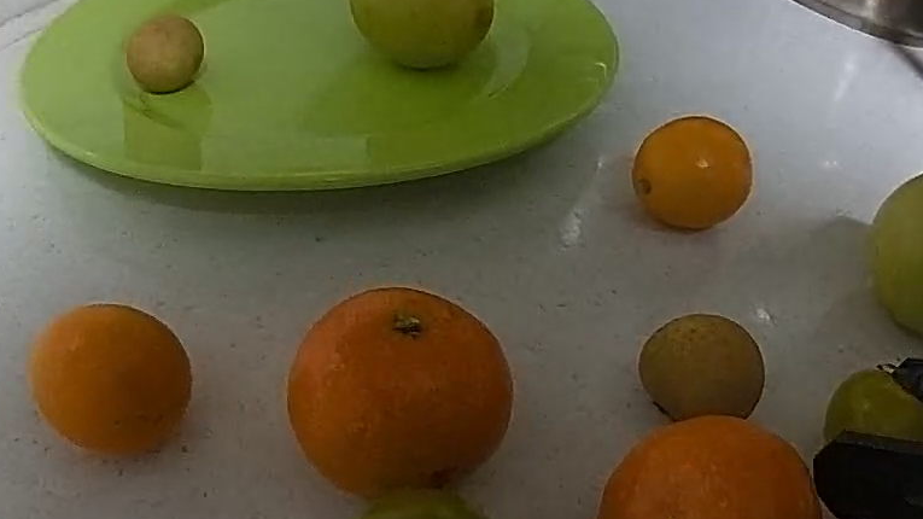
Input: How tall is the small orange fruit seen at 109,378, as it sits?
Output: It's 2.7 cm tall.
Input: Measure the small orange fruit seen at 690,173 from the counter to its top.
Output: It's 2.9 cm tall.
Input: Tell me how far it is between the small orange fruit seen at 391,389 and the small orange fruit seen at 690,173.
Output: The distance is about 11.8 cm.
